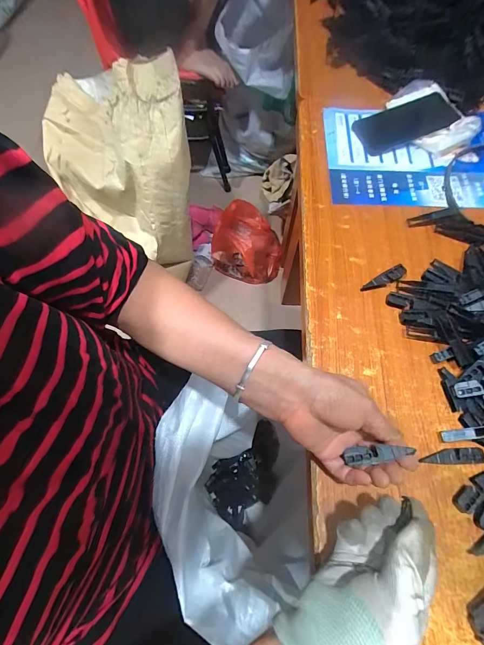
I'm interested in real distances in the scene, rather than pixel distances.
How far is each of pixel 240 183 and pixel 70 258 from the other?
110.5 centimetres

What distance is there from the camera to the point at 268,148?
1.095 meters

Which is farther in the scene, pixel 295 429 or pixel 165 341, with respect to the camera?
pixel 165 341

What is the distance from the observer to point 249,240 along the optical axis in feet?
3.257

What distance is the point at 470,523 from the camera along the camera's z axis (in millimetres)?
328

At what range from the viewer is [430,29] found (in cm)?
59.8

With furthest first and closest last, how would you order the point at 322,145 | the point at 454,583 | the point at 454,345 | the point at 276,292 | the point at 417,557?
the point at 276,292 → the point at 322,145 → the point at 454,345 → the point at 454,583 → the point at 417,557

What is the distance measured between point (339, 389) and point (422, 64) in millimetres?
664

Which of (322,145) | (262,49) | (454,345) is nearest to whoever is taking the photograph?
(454,345)

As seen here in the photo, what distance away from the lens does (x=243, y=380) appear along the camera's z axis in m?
0.297

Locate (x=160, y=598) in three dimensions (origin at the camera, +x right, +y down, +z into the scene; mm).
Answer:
(-103, 348, 407)

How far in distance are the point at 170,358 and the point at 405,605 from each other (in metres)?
0.265

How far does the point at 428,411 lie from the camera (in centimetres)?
37.0

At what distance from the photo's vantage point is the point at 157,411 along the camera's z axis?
0.434m

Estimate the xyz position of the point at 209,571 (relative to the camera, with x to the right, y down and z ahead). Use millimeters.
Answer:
(-41, 316, 411)

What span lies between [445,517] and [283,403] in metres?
0.217

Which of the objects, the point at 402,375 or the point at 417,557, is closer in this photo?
the point at 417,557

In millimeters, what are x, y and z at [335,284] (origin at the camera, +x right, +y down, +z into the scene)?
(125, -50, 431)

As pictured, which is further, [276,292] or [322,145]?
[276,292]

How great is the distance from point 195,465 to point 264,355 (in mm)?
184

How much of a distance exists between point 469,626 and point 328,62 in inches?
33.43

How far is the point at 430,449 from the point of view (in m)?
0.354

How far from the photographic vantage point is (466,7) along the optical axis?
1.849ft
